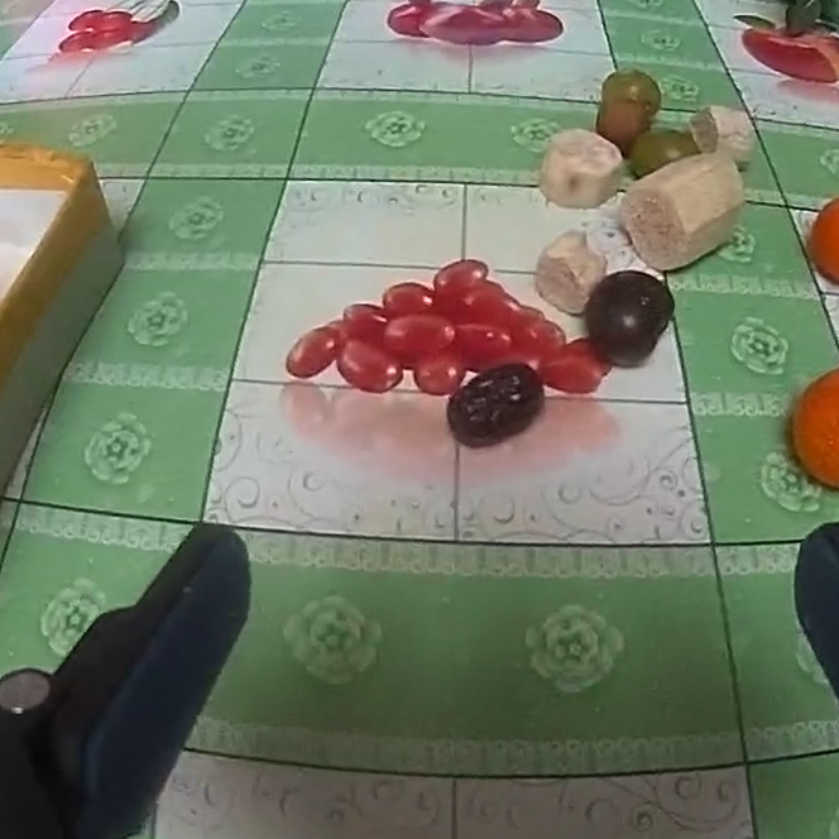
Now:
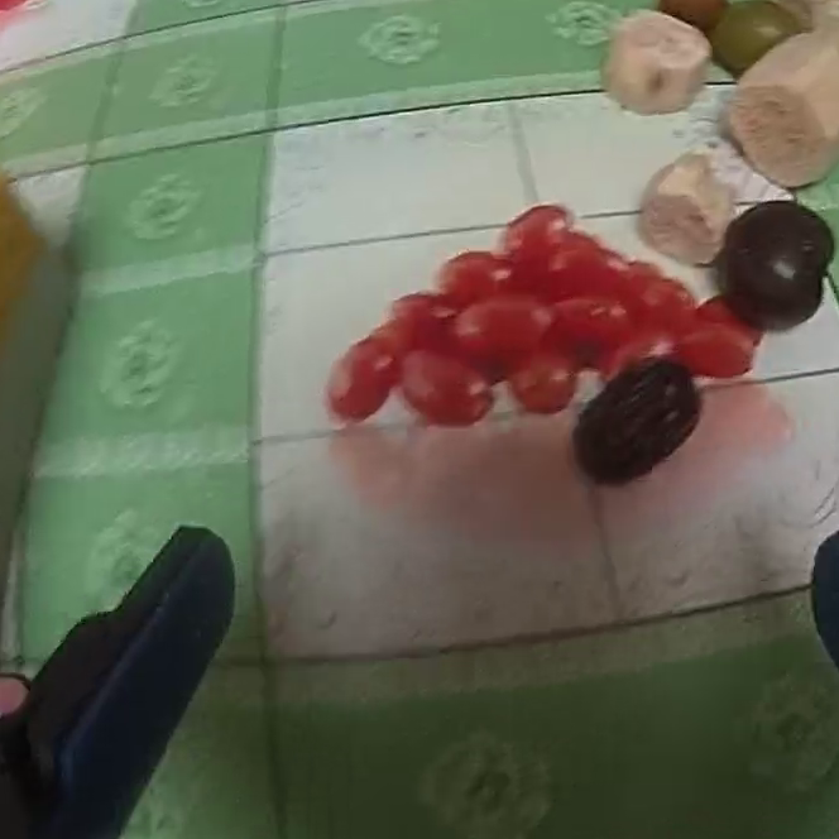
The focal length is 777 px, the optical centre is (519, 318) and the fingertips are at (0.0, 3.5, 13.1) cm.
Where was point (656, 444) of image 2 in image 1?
[504, 425]
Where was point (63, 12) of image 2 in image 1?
[143, 60]
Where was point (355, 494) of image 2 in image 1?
[290, 425]
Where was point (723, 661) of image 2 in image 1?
[527, 583]
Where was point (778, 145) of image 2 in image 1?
[655, 237]
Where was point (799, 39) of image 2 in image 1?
[689, 160]
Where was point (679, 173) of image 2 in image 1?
[562, 243]
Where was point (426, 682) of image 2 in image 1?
[307, 555]
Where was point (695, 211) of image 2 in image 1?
[569, 270]
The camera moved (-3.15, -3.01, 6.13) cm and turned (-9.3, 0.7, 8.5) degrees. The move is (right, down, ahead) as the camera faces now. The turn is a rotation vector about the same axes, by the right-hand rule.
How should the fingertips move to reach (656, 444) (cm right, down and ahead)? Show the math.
In image 1: (504, 425)
Lens distortion: small
With the camera's turn undone = (504, 425) rotated by (9.3, -0.7, -8.5) degrees = (501, 300)
Disparity in x = 501 − 656 = -155 px
Pixels from centre = 501 − 519 = -18 px
Depth = (focal length × move right − pixels from centre × move ahead) ÷ disparity = (777 × (-3.15) − (-18) × 6.13) ÷ (-155) = (-2447.55 − (-110.34)) ÷ (-155) = -2337.21 ÷ (-155) = 15.1 cm
Right of the camera = (x − centre x) × depth ÷ focal length = (656 − 519) × 15.1 ÷ 777 = 2.7 cm
Down from the camera = (y − centre y) × depth ÷ focal length = (444 − 318) × 15.1 ÷ 777 = 2.4 cm
Offset = (right, down, depth) − fingertips = (2.7, 2.4, 15.1) − (0.0, 3.5, 13.1) = (2.7, -1.1, 2.0) cm
Between the fingers? no
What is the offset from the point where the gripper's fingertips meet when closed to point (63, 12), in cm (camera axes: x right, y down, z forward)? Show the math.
In image 1: (143, 60)
Lens distortion: too large to triangulate
Depth ≈ 24.7 cm
Right of the camera ≈ -17.7 cm
Down from the camera ≈ -11.9 cm
Offset = (right, down, depth) − fingertips = (-17.7, -11.9, 24.7) − (0.0, 3.5, 13.1) = (-17.7, -15.4, 11.6) cm
Between the fingers? no
